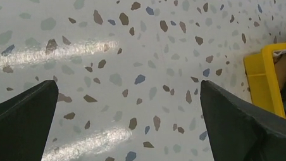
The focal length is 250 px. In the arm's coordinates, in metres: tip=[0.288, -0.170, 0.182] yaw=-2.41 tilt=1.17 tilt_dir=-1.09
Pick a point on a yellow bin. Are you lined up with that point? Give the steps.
Yellow bin: at (261, 76)
Where the gripper would land if lowered vertically: (59, 97)
Gap right in the image ≈ 0.351 m
Gap up in the image ≈ 0.044 m
Image right, in the arm's axes = (cos(yaw), sin(yaw)) = (cos(-2.41), sin(-2.41)) = (-0.744, -0.668)
Image up, in the arm's axes = (-sin(yaw), cos(yaw)) = (0.668, -0.744)
Move = gap right × image right + gap up × image up = 0.351 × (-0.744, -0.668) + 0.044 × (0.668, -0.744) = (-0.232, -0.267) m
Goal = tip + move = (0.288, -0.170) + (-0.232, -0.267) = (0.056, -0.437) m
Distance to move = √((-0.232)² + (-0.267)²) = 0.354 m
Lined up (within 0.02 m)? 0.354 ≥ 0.02, so no
